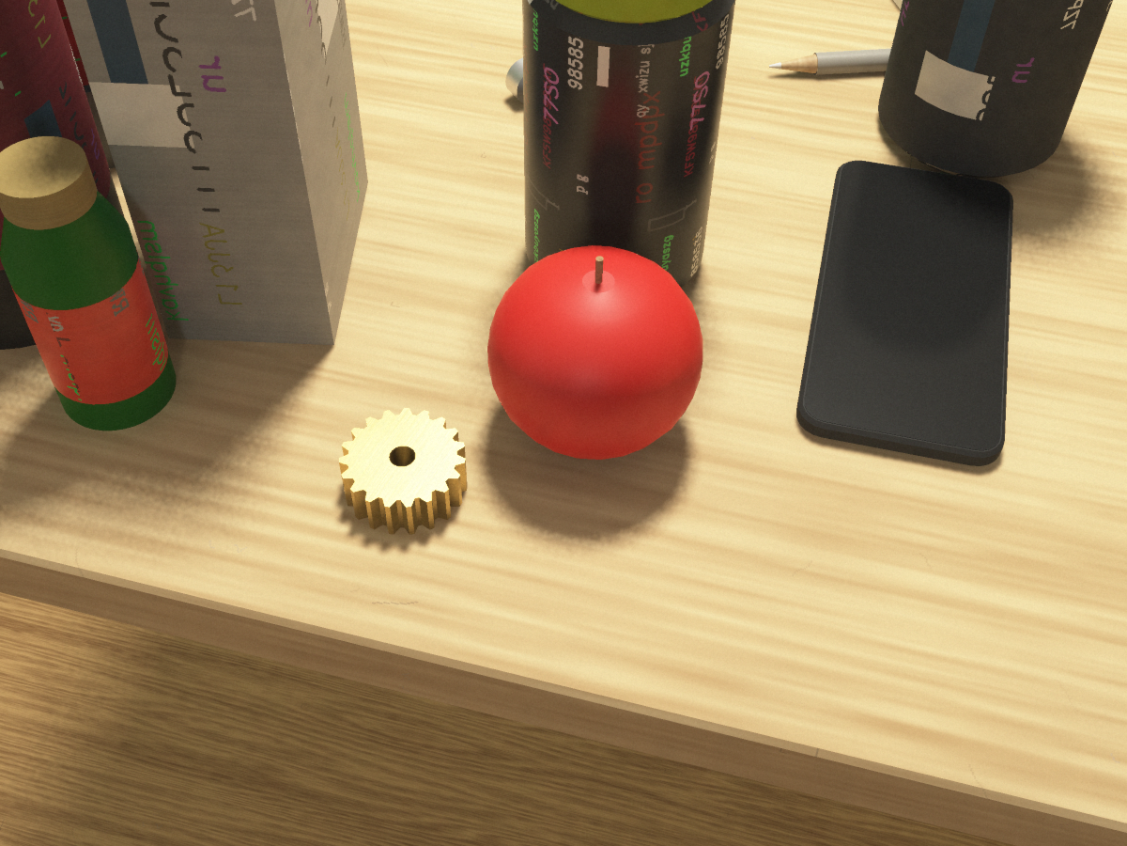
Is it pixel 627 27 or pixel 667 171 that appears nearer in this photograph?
pixel 627 27

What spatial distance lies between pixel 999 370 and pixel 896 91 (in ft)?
0.482

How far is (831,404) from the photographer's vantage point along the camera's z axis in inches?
19.30

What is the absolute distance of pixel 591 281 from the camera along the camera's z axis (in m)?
0.442

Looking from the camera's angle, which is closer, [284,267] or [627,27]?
[627,27]

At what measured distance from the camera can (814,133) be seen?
1.981ft

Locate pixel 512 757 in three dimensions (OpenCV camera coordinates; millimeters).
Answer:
(-44, 288, 1154)

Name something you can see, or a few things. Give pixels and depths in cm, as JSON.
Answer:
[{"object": "bottle", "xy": [82, 287], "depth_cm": 43.5}]

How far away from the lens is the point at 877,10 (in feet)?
2.186

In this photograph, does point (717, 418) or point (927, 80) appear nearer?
point (717, 418)

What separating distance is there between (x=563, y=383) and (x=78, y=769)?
0.875 meters

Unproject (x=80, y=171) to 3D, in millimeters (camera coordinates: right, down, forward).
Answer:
(-152, -79, 419)

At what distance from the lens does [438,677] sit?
0.438m

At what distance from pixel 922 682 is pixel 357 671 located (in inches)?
7.31

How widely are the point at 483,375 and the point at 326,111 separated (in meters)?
0.112

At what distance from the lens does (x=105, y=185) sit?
508 millimetres

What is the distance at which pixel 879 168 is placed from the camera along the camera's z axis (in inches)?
22.67

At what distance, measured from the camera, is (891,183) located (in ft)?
1.869
